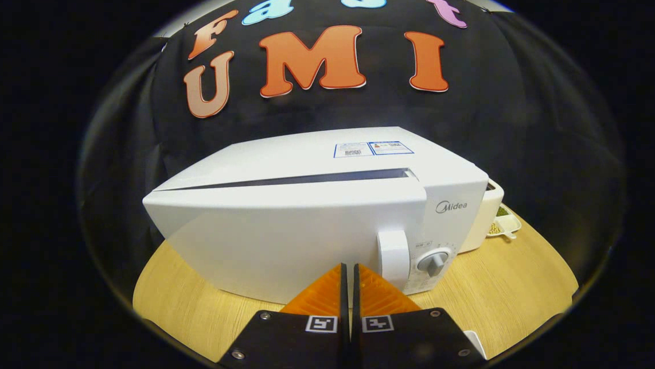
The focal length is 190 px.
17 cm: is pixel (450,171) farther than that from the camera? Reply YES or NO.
NO
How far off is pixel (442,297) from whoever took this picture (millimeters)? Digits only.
211
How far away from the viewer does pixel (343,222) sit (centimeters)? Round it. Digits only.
13
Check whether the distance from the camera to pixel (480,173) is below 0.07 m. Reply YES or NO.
NO
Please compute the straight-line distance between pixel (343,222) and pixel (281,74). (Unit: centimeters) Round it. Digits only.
60
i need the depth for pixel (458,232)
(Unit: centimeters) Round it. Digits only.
14
